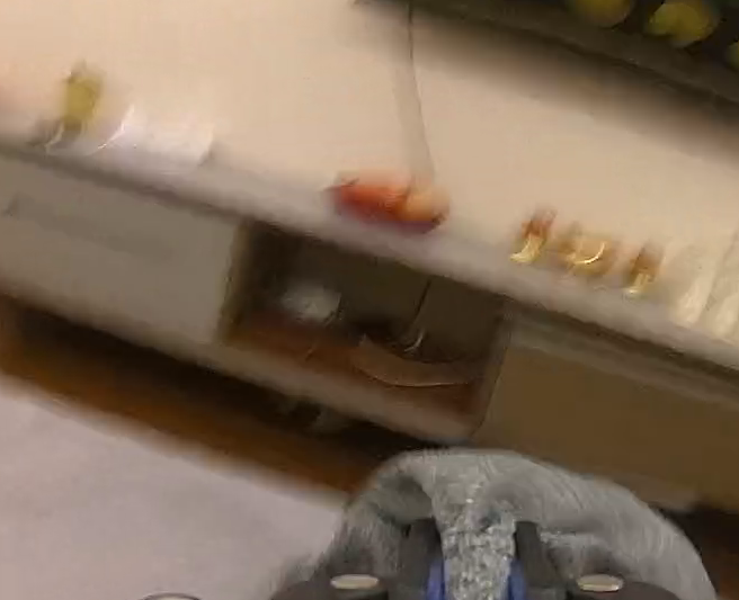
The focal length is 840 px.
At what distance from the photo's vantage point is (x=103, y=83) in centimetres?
184.7

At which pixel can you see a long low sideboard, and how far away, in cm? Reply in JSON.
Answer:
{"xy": [354, 323], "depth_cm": 163.2}

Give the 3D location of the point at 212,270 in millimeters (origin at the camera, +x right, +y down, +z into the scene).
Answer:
(-281, -54, 1499)

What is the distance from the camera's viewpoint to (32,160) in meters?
1.545

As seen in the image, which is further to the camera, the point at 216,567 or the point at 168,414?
the point at 168,414

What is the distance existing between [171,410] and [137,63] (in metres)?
0.779

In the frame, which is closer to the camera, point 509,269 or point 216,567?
point 216,567

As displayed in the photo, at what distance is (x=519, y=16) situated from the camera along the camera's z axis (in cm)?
152.5

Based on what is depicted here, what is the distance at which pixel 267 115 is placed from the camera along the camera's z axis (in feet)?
5.828

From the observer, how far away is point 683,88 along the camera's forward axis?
1496 millimetres

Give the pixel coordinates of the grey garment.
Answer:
(482, 582)

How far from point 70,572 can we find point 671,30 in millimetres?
1434

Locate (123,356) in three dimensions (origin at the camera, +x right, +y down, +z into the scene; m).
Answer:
(-0.534, 0.115, 1.784)

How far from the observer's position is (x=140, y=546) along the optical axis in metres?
0.451

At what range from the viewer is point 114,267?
1.545 metres

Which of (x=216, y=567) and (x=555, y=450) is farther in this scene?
(x=555, y=450)

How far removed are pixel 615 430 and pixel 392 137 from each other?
29.67 inches

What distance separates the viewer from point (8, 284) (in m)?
1.616

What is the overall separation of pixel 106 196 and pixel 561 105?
0.895m
